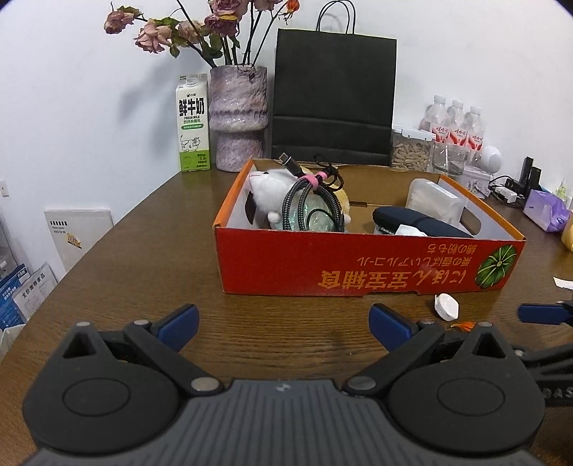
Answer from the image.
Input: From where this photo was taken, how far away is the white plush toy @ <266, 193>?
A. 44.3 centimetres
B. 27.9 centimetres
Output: B
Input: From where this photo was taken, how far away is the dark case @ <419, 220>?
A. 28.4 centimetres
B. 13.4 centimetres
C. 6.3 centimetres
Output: A
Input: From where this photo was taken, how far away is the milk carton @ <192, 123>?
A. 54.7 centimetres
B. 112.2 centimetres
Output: A
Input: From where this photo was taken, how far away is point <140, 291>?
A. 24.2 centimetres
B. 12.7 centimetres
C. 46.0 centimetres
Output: A
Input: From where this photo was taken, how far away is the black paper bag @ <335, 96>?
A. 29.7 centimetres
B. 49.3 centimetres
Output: B
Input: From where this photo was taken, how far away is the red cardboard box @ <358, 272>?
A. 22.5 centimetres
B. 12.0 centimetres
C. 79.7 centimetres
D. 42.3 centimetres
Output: A
